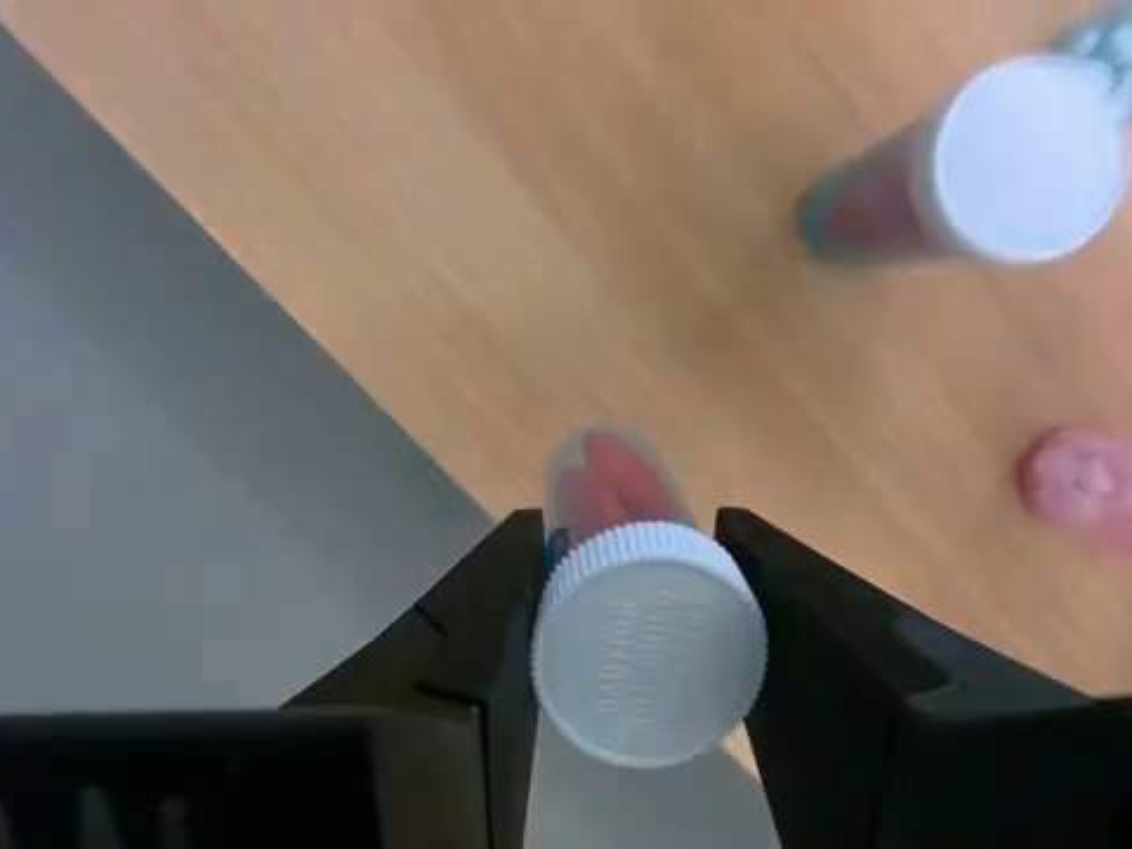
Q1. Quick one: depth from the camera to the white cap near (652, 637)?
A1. 8.1 centimeters

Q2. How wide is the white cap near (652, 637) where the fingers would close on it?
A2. 2.5 centimeters

